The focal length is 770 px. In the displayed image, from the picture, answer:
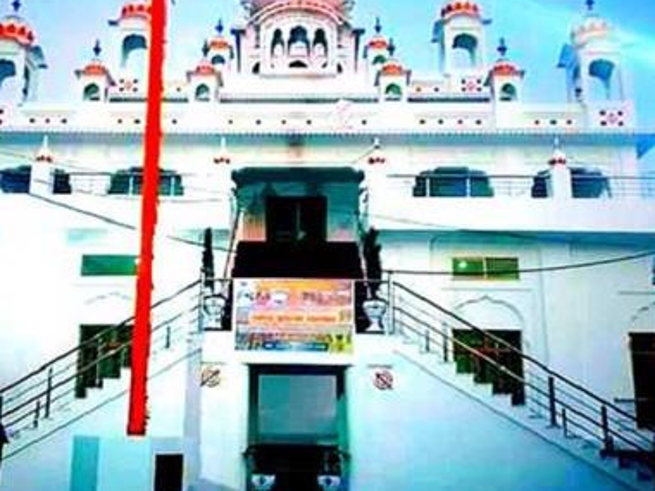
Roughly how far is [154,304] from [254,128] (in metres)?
7.12

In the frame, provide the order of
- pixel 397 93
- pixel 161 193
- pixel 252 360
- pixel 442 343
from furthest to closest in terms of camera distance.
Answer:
pixel 397 93
pixel 161 193
pixel 442 343
pixel 252 360

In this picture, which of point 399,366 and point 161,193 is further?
point 161,193

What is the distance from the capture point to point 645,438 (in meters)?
17.5

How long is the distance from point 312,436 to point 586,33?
14.9 metres

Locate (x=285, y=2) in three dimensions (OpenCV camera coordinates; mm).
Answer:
(-1512, -8731, 27208)

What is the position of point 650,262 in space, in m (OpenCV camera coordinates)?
(7.71, 0.40, 19.20)

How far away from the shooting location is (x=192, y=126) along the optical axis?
21.2 meters

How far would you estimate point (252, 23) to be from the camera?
2749cm

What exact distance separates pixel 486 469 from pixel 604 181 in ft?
36.3

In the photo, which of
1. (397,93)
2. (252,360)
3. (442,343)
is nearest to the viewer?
(252,360)

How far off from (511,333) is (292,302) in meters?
6.65

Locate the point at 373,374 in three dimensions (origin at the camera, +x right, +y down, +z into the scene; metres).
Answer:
(0.82, 2.35, 14.16)

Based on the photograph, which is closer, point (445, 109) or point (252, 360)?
point (252, 360)

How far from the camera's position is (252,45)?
27.4 metres

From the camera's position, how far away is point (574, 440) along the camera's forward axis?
13.9 metres

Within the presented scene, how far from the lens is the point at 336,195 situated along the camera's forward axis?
20959mm

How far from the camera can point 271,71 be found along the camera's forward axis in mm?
26050

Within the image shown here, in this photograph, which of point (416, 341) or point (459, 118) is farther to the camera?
point (459, 118)

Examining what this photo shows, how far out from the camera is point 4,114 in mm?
21527

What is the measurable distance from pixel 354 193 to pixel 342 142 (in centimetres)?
161

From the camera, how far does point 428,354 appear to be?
14.3m

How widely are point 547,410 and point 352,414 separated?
5.88 meters
